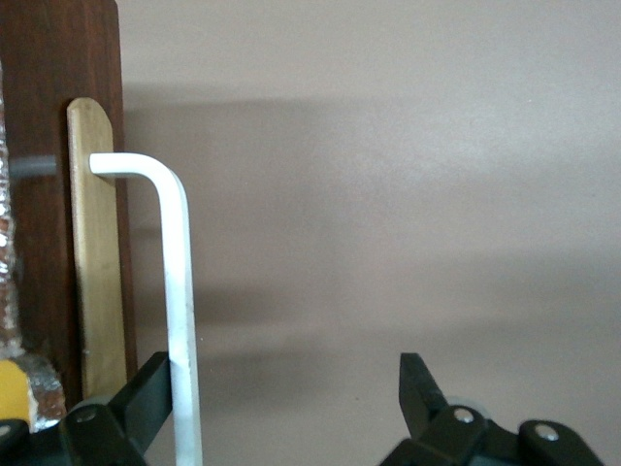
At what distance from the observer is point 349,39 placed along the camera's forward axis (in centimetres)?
28.6

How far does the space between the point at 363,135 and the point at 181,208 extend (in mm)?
185

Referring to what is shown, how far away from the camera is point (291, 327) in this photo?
286mm

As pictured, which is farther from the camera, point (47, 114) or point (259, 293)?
point (259, 293)

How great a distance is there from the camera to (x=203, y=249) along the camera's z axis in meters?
0.285

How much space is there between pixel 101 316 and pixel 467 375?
0.259m

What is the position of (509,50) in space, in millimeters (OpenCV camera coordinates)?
(152, -144, 289)

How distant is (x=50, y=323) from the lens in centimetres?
12.1

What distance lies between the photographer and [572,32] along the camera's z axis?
0.290 m

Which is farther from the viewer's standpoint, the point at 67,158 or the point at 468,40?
the point at 468,40

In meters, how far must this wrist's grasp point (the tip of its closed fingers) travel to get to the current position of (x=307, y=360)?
0.126

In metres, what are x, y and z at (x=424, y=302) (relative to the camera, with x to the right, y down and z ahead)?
(0.085, 0.050, 0.288)

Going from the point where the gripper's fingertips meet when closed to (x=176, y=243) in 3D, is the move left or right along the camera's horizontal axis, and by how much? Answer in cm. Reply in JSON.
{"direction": "left", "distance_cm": 3.9}

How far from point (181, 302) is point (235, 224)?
0.153m

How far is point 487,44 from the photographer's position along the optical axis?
288mm

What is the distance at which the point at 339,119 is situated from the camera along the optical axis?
0.939 ft

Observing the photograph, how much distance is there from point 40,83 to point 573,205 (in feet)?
1.108

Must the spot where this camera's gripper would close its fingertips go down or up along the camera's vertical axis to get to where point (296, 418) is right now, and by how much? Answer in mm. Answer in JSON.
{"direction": "down", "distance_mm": 77}

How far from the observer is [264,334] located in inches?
11.25

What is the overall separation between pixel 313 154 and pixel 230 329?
147 millimetres

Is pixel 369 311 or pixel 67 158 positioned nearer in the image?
pixel 67 158

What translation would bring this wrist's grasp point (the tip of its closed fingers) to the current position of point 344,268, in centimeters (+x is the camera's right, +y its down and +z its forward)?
(3.4, -3.8, 12.2)

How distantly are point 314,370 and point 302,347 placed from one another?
2.0 cm

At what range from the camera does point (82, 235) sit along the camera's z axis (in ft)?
0.441

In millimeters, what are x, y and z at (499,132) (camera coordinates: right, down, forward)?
(143, -81, 289)
